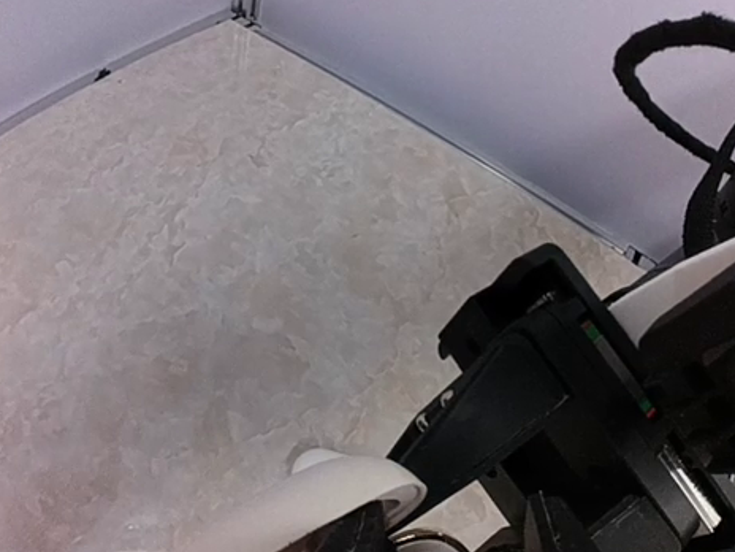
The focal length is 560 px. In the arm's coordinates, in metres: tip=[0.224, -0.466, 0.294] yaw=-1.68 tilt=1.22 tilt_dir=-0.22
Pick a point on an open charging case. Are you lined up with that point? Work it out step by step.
Open charging case: at (297, 519)
Where the gripper would land, going straight down: (445, 527)
Gap right in the picture ≈ -0.028 m
Gap up in the picture ≈ -0.004 m
Picture right, in the arm's axes = (cos(yaw), sin(yaw)) = (cos(-1.68), sin(-1.68)) = (-0.109, -0.994)
Picture up, in the arm's axes = (-sin(yaw), cos(yaw)) = (0.994, -0.109)
Move = gap right × picture right + gap up × picture up = -0.028 × (-0.109, -0.994) + (-0.004) × (0.994, -0.109) = (-0.001, 0.028) m
New position = tip + move = (0.224, -0.466) + (-0.001, 0.028) = (0.223, -0.438) m
Distance to move = √((-0.001)² + 0.028²) = 0.028 m
Lined up (within 0.02 m)? 0.028 ≥ 0.02, so no
